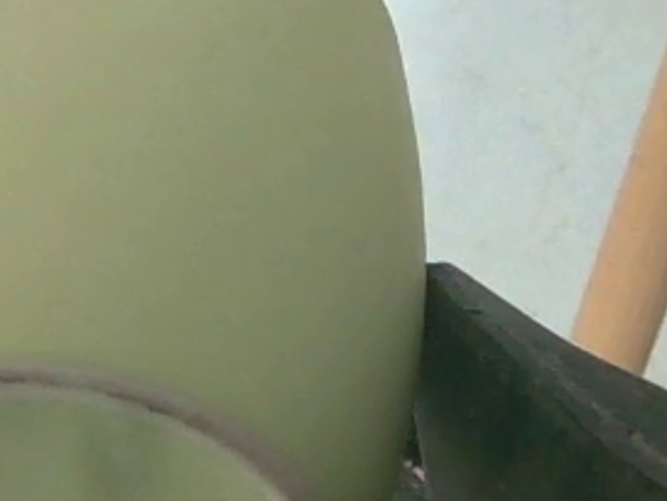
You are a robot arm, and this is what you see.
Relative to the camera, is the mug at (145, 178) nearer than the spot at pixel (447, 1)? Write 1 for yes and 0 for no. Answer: 1
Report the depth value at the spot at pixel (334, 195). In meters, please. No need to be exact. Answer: 0.12
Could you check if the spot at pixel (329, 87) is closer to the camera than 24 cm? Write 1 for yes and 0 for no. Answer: 1
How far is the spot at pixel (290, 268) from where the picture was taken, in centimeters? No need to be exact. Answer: 11
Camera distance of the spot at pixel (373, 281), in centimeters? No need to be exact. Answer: 12
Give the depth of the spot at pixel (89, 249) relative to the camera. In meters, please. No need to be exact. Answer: 0.10
